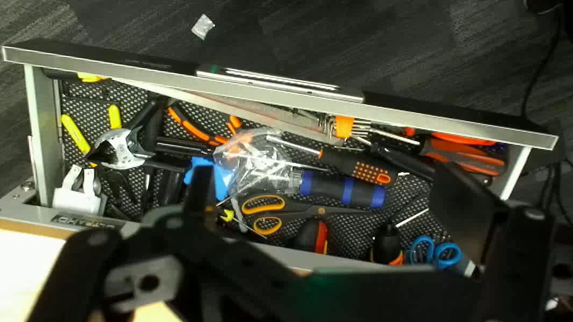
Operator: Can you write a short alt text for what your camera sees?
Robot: An open metal drawer full of assorted hand tools, seen from above past a robot's dark gripper.
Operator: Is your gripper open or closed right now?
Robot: My gripper looks open, with its dark fingers spread apart.
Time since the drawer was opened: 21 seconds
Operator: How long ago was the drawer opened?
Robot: The drawer was opened 21 seconds ago.
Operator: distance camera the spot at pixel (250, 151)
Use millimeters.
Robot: 531 mm
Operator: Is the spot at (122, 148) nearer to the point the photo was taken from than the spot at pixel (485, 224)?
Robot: nope
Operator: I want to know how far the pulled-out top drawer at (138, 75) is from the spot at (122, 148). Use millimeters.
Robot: 113 mm
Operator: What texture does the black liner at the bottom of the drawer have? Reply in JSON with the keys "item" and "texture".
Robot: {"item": "drawer liner", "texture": "mesh-like, with a fine bumpy grid"}
